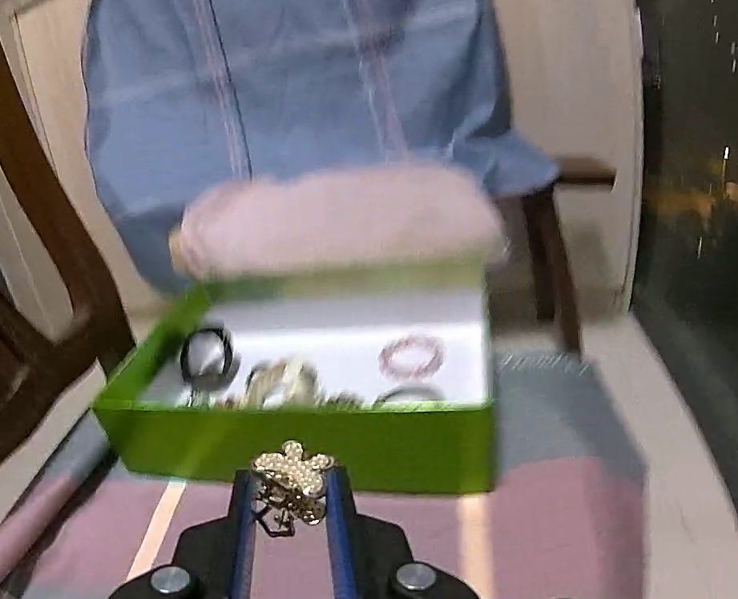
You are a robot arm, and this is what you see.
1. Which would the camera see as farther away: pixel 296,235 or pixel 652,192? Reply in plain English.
It would be pixel 652,192.
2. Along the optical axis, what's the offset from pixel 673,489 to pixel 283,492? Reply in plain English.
-61 centimeters, approximately.
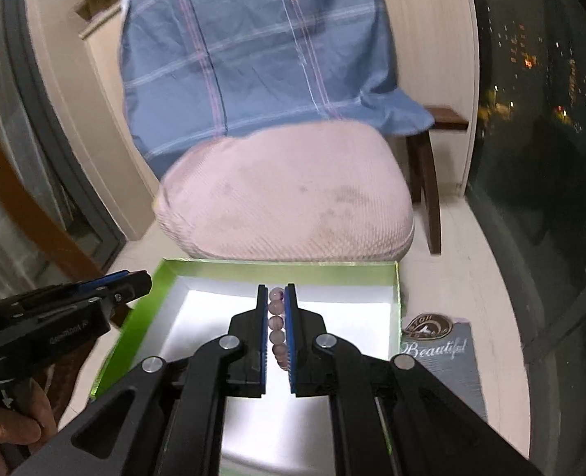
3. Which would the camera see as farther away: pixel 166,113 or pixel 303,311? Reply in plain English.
It would be pixel 166,113.
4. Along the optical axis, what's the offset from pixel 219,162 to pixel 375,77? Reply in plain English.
20 centimeters, approximately.
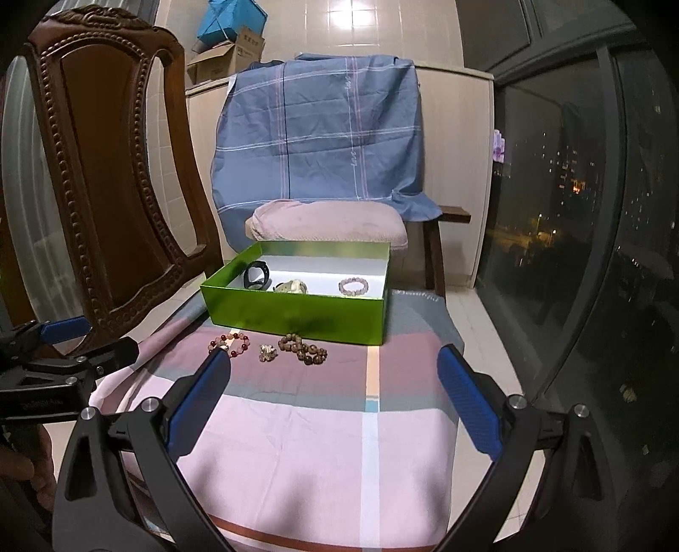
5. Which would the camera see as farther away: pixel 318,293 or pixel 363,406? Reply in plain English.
It would be pixel 318,293.
